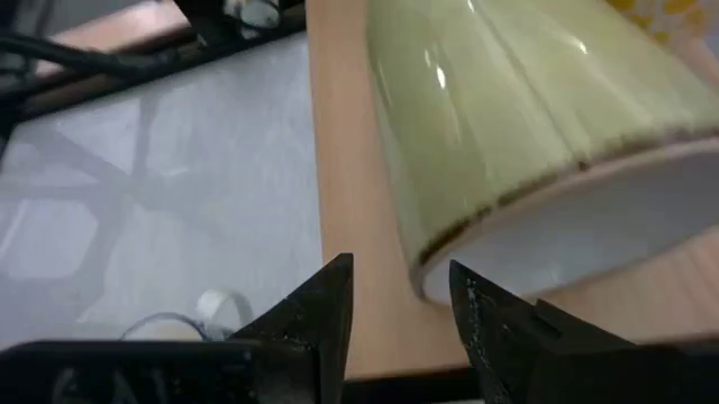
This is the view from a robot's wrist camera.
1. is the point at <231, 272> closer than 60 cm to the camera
Yep.
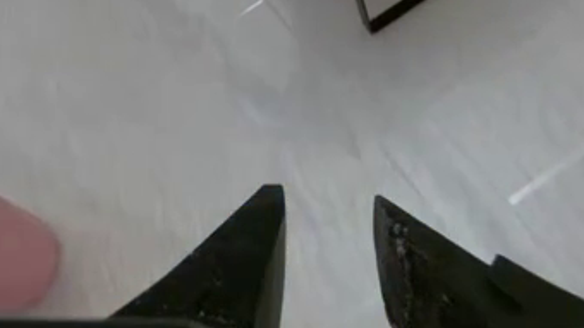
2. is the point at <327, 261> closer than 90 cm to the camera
Yep.
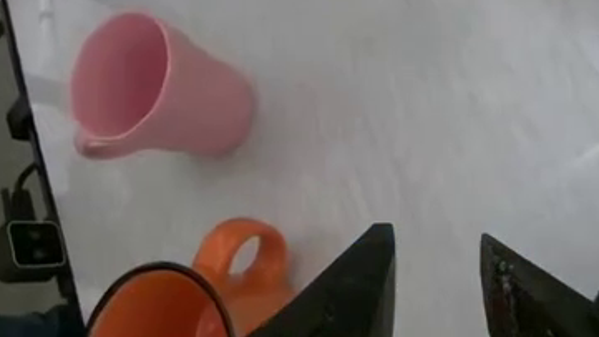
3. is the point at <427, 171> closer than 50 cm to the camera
Yep.
